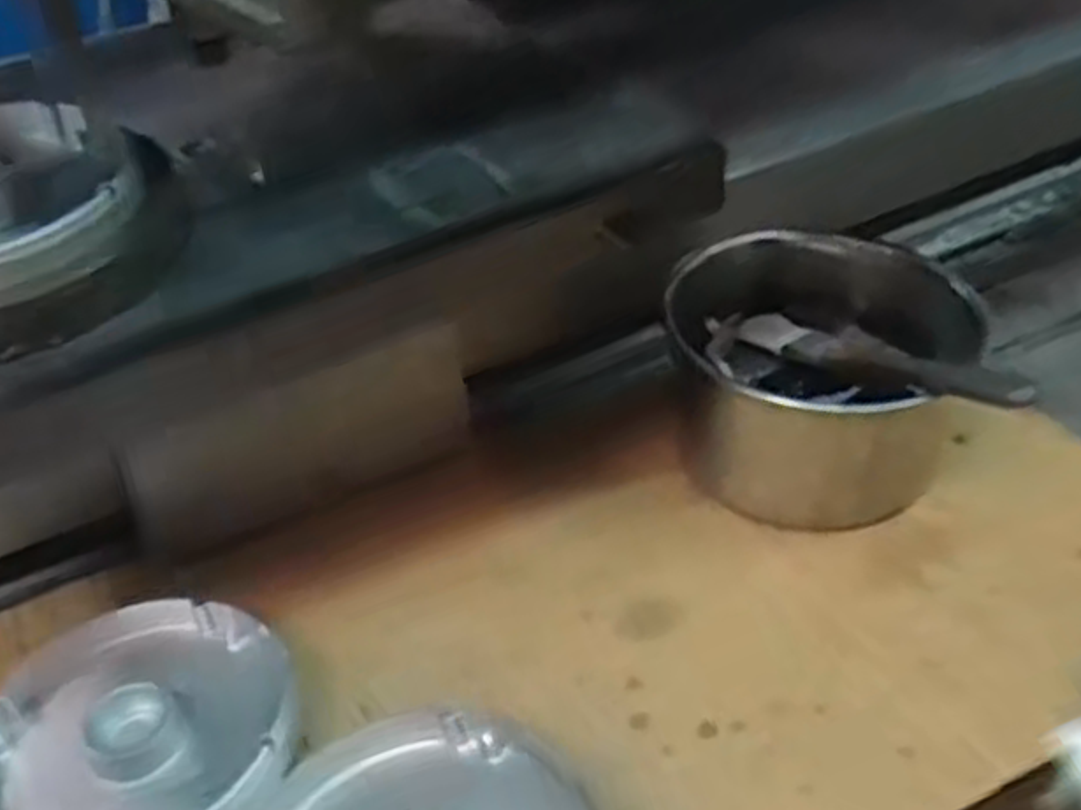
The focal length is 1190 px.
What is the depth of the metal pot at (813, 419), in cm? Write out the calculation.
Opposite edges: (666, 338), (988, 338)
Real span ≈ 16.4 cm
Apparent span = 988 - 666 = 322 px
Depth = focal length · real span / apparent span = 1190 · 16.4 / 322 = 60.6 cm
